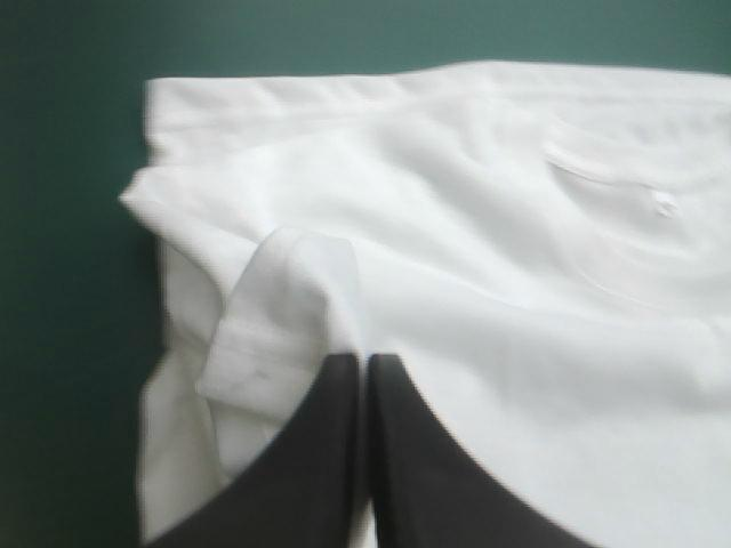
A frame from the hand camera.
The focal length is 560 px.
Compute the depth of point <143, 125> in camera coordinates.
About 25.1 centimetres.
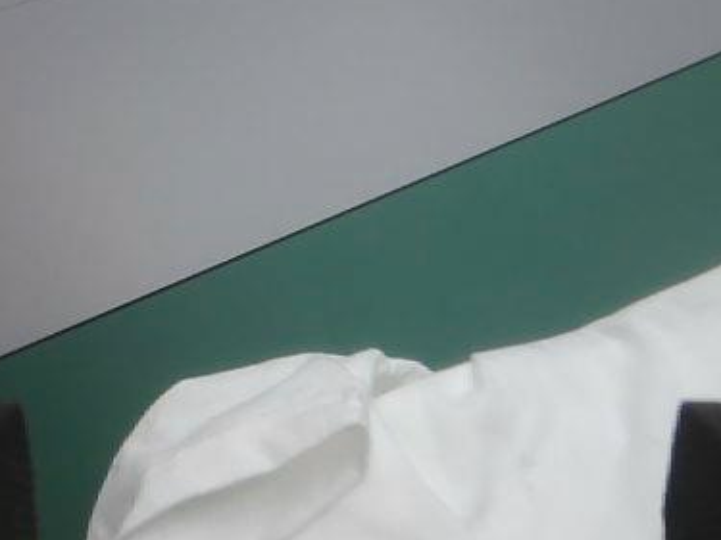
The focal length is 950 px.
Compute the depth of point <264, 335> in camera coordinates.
About 39.4 centimetres.
